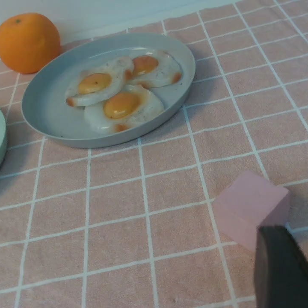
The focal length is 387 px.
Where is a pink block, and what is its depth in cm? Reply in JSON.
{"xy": [252, 205], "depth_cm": 23.9}
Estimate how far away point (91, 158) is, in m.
0.36
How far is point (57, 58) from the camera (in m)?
0.46
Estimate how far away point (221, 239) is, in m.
0.27
